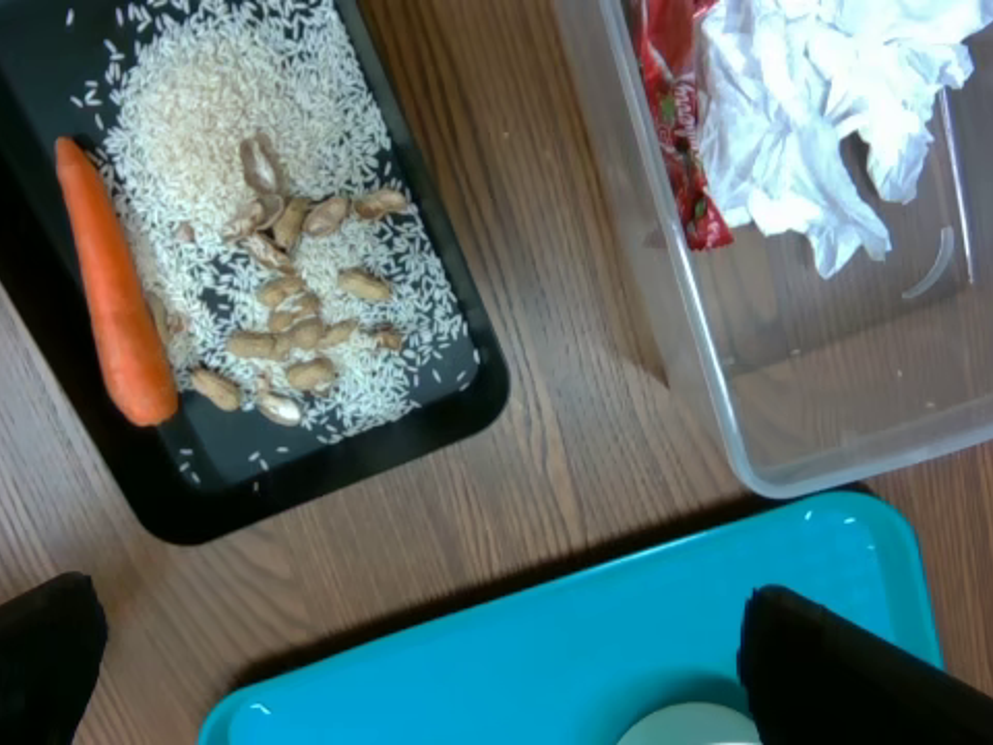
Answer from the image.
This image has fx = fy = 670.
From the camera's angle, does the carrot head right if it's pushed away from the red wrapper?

no

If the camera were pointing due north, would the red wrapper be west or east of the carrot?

east

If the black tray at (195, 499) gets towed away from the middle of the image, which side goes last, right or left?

right

